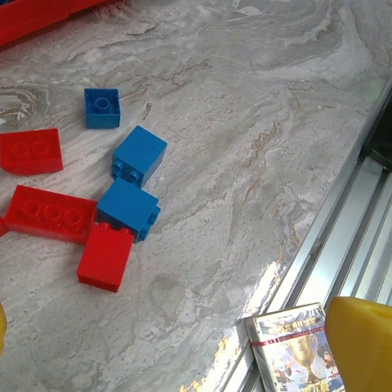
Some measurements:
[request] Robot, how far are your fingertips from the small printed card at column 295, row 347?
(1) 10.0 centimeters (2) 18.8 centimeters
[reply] 2
